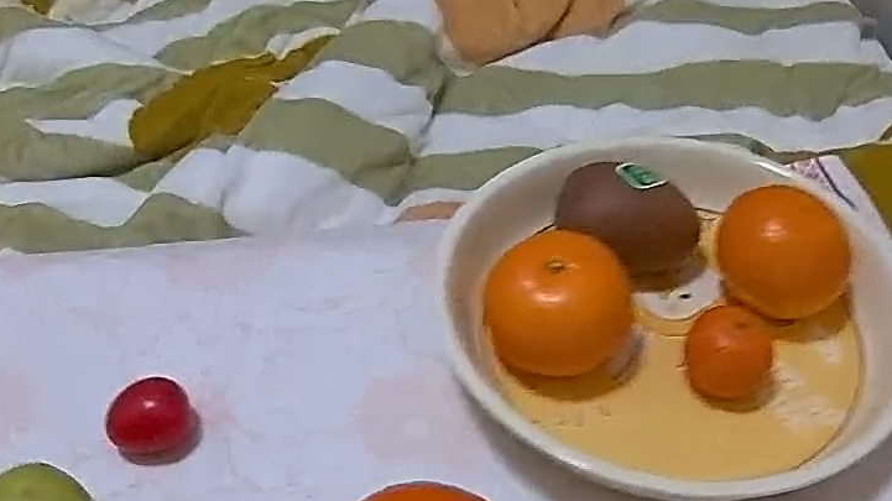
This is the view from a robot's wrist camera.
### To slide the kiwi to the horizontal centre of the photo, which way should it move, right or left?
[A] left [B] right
A

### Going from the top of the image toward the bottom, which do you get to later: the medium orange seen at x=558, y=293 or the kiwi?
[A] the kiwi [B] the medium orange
B

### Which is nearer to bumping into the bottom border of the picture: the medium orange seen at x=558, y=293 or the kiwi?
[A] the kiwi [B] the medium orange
B

